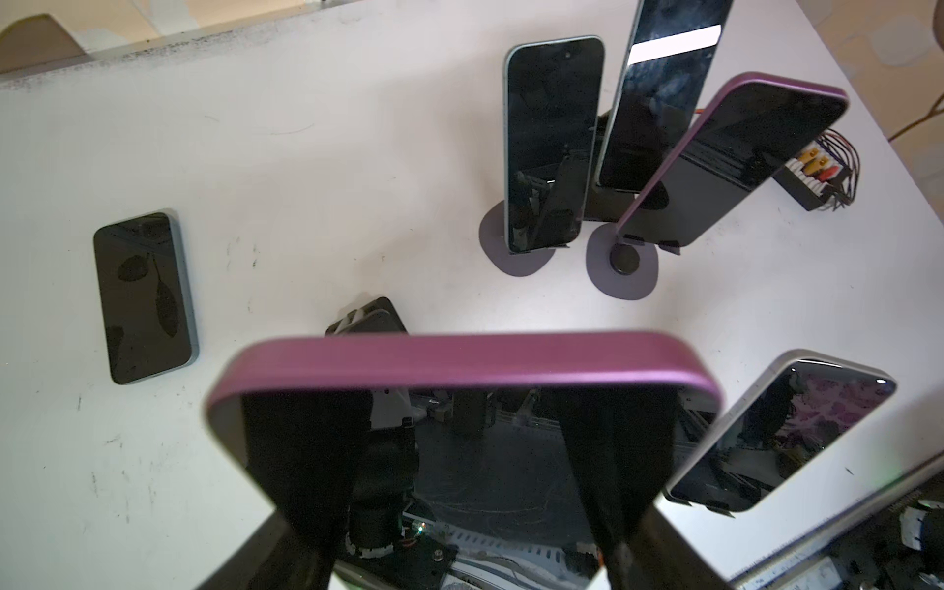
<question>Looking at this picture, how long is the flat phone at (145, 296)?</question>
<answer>Roughly 149 millimetres.</answer>
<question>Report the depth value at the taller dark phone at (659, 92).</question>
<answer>Roughly 278 millimetres.</answer>
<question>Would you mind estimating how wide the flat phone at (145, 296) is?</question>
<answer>Roughly 80 millimetres.</answer>
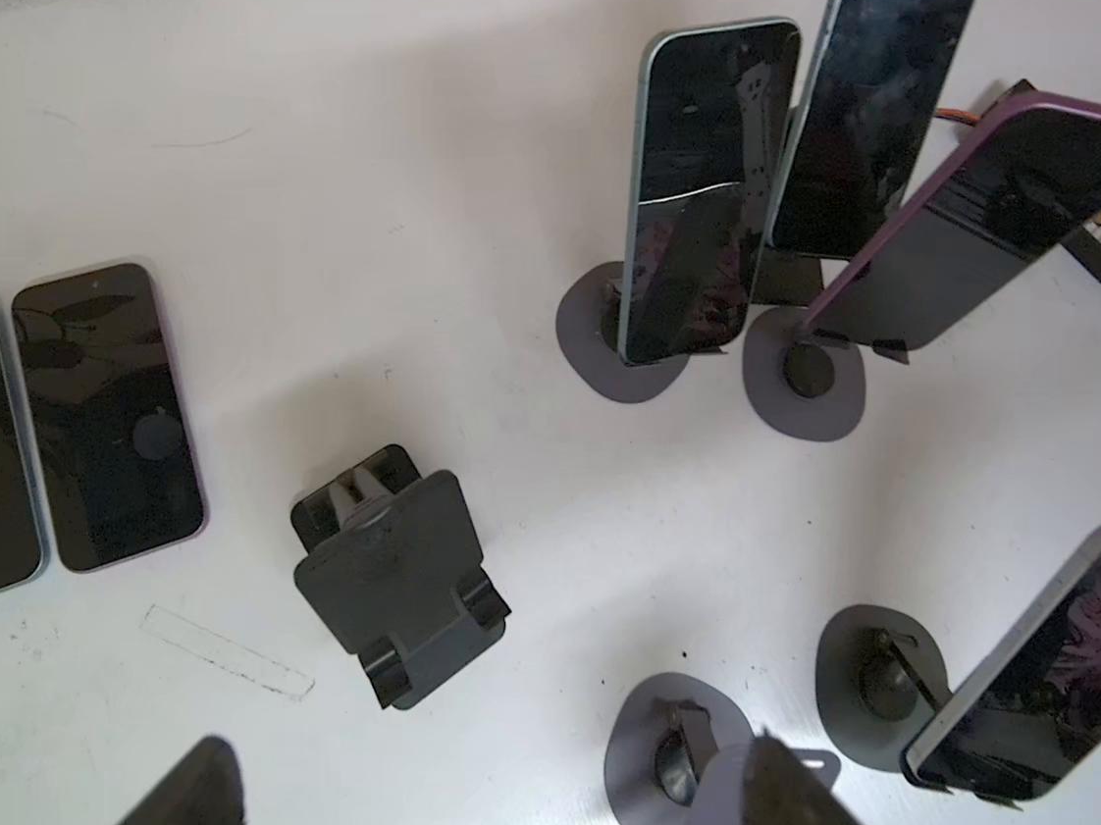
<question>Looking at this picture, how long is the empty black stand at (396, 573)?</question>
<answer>Roughly 109 millimetres.</answer>
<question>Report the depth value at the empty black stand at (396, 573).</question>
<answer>Roughly 261 millimetres.</answer>
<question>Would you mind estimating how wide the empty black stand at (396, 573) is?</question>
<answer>Roughly 68 millimetres.</answer>
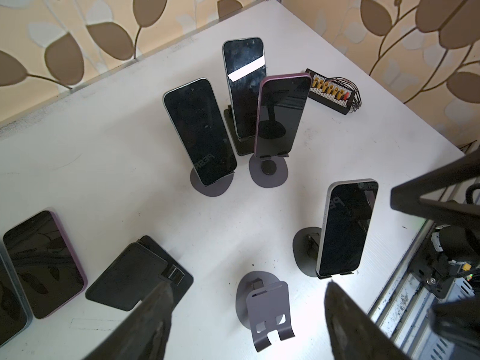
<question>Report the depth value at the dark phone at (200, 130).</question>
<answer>Roughly 302 millimetres.</answer>
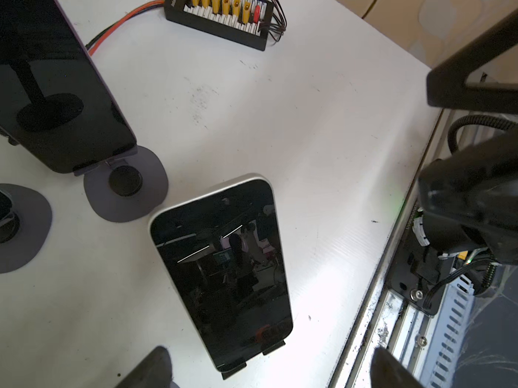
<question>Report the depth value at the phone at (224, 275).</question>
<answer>Roughly 158 millimetres.</answer>
